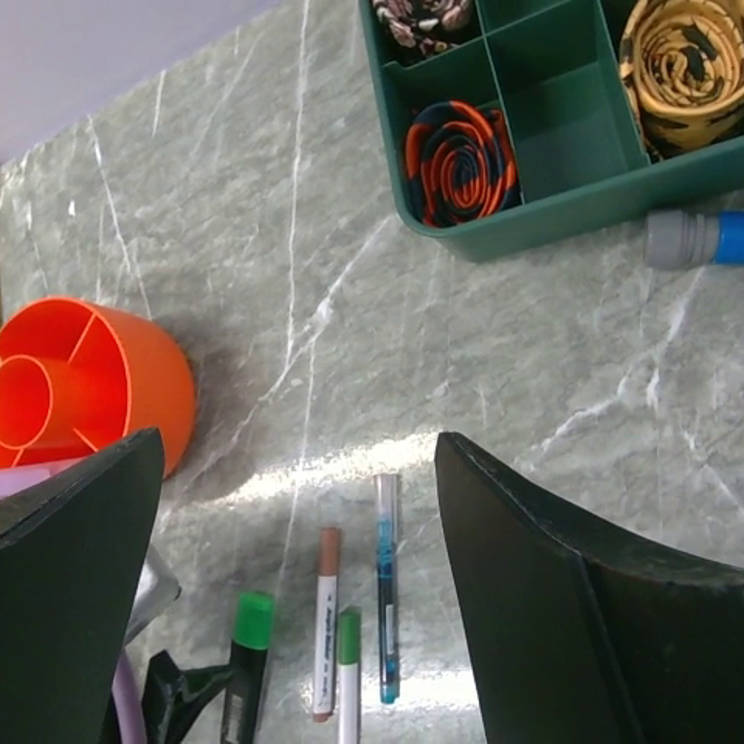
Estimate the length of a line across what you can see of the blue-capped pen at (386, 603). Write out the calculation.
True size ≈ 14.0 cm
Opposite edges: (386, 475), (386, 702)
Size in pixels = 702 − 475 = 227 px
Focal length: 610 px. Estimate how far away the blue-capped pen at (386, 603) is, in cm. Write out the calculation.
Distance = focal length × true size ÷ size in pixels = 610 × 14.0 ÷ 227 = 37.6 cm
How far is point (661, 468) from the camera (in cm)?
33.5
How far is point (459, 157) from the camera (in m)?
0.370
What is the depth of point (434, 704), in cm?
37.0
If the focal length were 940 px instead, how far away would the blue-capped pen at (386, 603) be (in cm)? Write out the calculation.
Distance = focal length × true size ÷ size in pixels = 940 × 14.0 ÷ 227 = 58.0 cm
